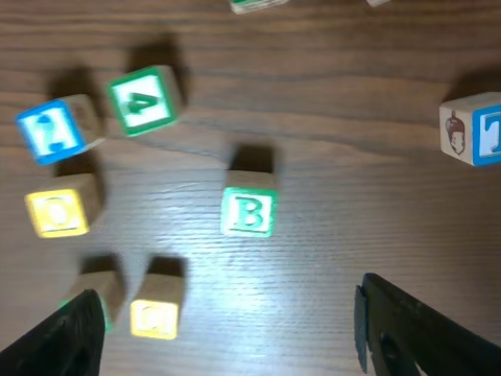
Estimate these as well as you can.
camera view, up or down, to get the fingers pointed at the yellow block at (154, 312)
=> down
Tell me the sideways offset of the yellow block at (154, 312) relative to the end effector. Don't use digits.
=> forty-four millimetres to the left
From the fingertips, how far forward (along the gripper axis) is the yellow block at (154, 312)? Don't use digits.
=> ninety-six millimetres
